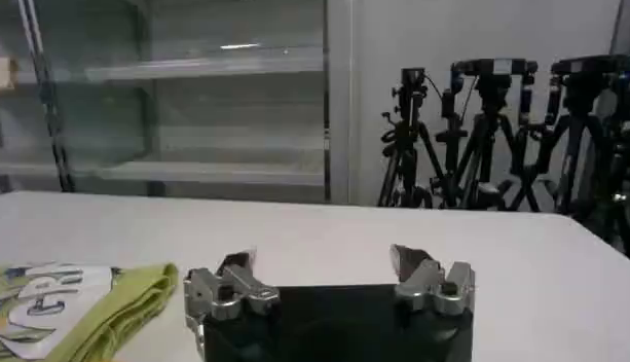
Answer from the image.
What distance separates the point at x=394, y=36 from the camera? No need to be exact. 1.5 m
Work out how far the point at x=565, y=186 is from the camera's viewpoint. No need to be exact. 1.0 m
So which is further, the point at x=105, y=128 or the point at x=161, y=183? the point at x=161, y=183
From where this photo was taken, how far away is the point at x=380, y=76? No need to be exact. 1.5 m
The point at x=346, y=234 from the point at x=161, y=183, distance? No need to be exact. 1.4 m
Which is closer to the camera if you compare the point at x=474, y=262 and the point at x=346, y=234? the point at x=474, y=262
